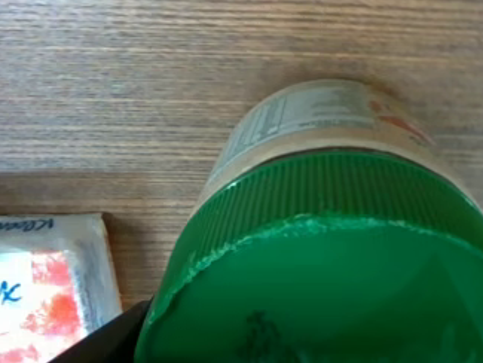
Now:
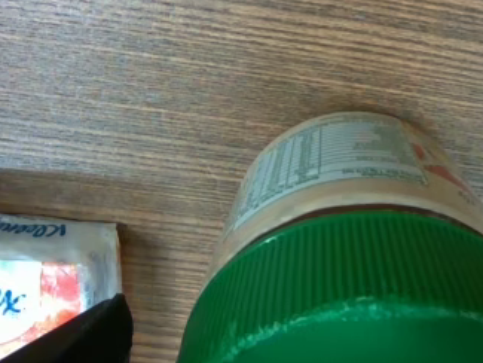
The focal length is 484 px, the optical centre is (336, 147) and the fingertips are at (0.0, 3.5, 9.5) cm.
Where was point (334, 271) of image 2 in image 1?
[280, 200]
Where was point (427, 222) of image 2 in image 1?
[370, 156]
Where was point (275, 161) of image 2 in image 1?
[244, 128]
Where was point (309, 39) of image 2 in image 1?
[256, 15]
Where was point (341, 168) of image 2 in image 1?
[298, 123]
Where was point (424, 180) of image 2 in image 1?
[374, 126]
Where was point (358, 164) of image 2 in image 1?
[315, 118]
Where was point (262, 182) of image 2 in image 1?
[230, 147]
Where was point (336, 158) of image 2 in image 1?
[295, 116]
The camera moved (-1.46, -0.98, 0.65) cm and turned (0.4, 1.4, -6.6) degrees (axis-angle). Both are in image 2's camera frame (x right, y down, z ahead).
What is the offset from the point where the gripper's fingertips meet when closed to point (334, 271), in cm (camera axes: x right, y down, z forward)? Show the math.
In image 1: (280, 200)
Lens distortion: small
With the camera's turn undone = (280, 200) rotated by (-0.4, -1.4, 6.6) degrees = (262, 196)
Disparity in y = 196 - 271 = -75 px
Pixels from centre = 196 - 147 = 49 px
Depth = (focal length · move down - pixels from centre · move ahead) / disparity = (484 · (-0.98) - 49 · 0.65) / (-75) = (-474.32 - 31.85) / (-75) = -506.17 / (-75) = 6.7 cm
Right of the camera = (x - centre x) · depth / focal length = (334 - 336) · 6.7 / 484 = 0.0 cm
Down from the camera = (y - centre y) · depth / focal length = (271 - 147) · 6.7 / 484 = 1.7 cm
From the fingertips = (right, down, depth) - fingertips = (0.0, 1.7, 6.7) - (0.0, 3.5, 9.5) = (0.0, -1.8, -2.8) cm
Is that point where the fingertips would close? no
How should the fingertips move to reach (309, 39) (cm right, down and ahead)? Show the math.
In image 1: (256, 15)
Lens distortion: small
With the camera's turn undone = (256, 15) rotated by (-0.4, -1.4, 6.6) degrees = (260, 9)
Disparity in x = 260 - 309 = -49 px
Pixels from centre = 260 - 336 = -76 px
Depth = (focal length · move right - pixels from centre · move ahead) / disparity = (484 · (-1.46) - (-76) · 0.65) / (-49) = (-706.64 - (-49.4)) / (-49) = -657.24 / (-49) = 13.4 cm
Right of the camera = (x - centre x) · depth / focal length = (309 - 336) · 13.4 / 484 = -0.7 cm
Down from the camera = (y - centre y) · depth / focal length = (39 - 147) · 13.4 / 484 = -3.0 cm
From the fingertips = (right, down, depth) - fingertips = (-0.7, -3.0, 13.4) - (0.0, 3.5, 9.5) = (-0.7, -6.5, 3.9) cm
Is that point where the fingertips would close? no
